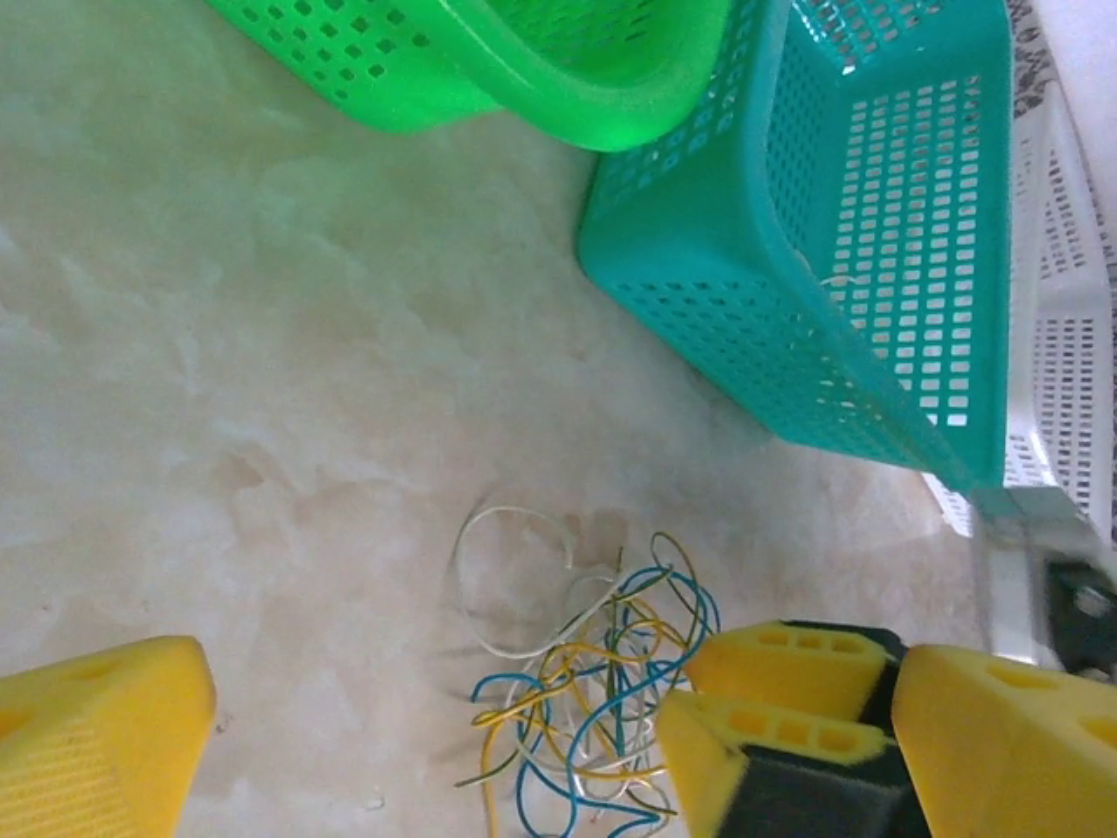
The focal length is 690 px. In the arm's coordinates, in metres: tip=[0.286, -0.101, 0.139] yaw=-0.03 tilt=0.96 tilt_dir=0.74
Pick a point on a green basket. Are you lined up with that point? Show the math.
Green basket: pixel (630, 51)
Where the gripper would land if lowered straight down: (210, 601)
Gap right in the picture ≈ 0.068 m
Gap up in the picture ≈ 0.152 m
Picture right, in the arm's axes = (cos(yaw), sin(yaw)) = (cos(-0.03), sin(-0.03)) = (1.000, -0.030)
Picture up, in the arm's axes = (-sin(yaw), cos(yaw)) = (0.030, 1.000)
Move = gap right * picture right + gap up * picture up = 0.068 * (1.000, -0.030) + 0.152 * (0.030, 1.000) = (0.073, 0.150) m
Goal = tip + move = (0.286, -0.101) + (0.073, 0.150) = (0.359, 0.049) m
Length of the move = sqrt(0.073^2 + 0.150^2) = 0.167 m
Lined up (within 0.02 m)? 0.167 >= 0.02, so no
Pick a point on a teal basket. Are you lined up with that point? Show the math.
Teal basket: pixel (808, 236)
Where the gripper would land if lowered straight down: (210, 601)
Gap right in the picture ≈ 0.341 m
Gap up in the picture ≈ 0.207 m
Picture right, in the arm's axes = (cos(yaw), sin(yaw)) = (cos(-0.03), sin(-0.03)) = (1.000, -0.030)
Picture up, in the arm's axes = (-sin(yaw), cos(yaw)) = (0.030, 1.000)
Move = gap right * picture right + gap up * picture up = 0.341 * (1.000, -0.030) + 0.207 * (0.030, 1.000) = (0.347, 0.197) m
Goal = tip + move = (0.286, -0.101) + (0.347, 0.197) = (0.633, 0.096) m
Length of the move = sqrt(0.347^2 + 0.197^2) = 0.399 m
Lined up (within 0.02 m)? 0.399 >= 0.02, so no
